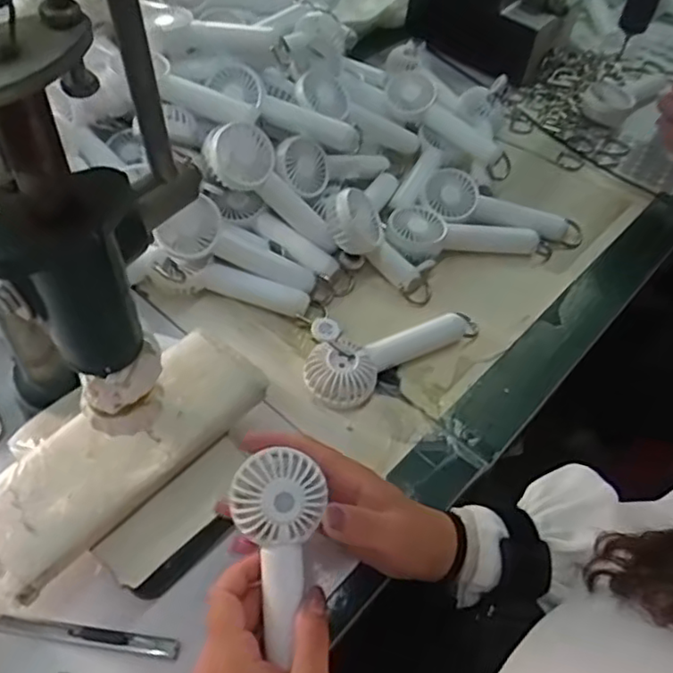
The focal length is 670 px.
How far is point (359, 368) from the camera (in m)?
0.543
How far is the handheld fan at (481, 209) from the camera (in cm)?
67.0
